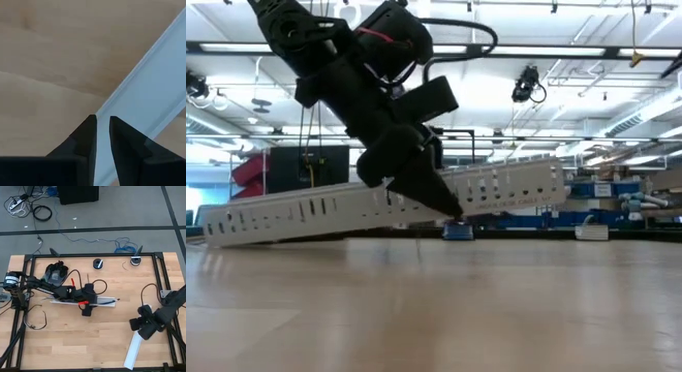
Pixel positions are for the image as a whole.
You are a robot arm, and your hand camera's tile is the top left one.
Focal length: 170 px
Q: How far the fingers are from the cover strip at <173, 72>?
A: 3.0 in from the fingertips.
